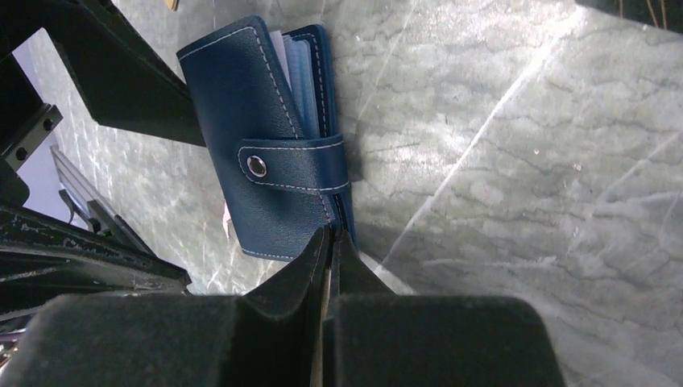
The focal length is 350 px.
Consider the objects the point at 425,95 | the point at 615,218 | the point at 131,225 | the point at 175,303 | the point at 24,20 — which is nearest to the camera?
the point at 175,303

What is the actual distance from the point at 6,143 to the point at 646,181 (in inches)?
9.14

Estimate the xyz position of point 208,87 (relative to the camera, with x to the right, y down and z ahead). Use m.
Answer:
(-0.058, -0.044, 0.146)

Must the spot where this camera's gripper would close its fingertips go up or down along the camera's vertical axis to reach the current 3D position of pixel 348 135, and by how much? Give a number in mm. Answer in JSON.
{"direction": "up", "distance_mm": 41}

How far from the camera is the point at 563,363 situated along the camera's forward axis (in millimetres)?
107

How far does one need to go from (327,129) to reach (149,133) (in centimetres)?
11.2

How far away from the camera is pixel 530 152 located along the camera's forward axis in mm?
96

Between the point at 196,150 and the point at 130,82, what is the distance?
0.073m

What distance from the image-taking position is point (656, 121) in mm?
77

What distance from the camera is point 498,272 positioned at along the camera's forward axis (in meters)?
0.112

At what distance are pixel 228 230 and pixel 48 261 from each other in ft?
0.374

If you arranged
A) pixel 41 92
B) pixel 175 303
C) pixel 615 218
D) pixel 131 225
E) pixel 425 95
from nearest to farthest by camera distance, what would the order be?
pixel 175 303
pixel 615 218
pixel 425 95
pixel 131 225
pixel 41 92

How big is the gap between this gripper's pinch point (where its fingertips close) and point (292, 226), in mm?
21

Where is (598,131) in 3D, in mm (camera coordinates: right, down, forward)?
(61, -15, 84)

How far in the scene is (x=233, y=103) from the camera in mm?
142

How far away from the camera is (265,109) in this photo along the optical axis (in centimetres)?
13.3

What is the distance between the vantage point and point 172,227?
30.8 centimetres

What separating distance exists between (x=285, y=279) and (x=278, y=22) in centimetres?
11.0

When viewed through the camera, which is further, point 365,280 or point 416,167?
point 416,167

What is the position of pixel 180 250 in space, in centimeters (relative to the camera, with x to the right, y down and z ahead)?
(-14.9, 5.2, 31.0)

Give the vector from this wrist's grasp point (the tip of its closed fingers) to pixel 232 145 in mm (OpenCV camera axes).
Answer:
(-45, -39, 5)

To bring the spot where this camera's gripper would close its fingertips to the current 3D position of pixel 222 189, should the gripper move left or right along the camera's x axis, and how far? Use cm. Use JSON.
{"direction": "left", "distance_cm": 5.6}

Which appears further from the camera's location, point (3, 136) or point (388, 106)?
point (3, 136)

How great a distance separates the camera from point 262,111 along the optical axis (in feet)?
0.441

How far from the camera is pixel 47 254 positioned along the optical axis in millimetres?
118

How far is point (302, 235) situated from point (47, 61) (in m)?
0.502

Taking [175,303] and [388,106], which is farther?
[388,106]
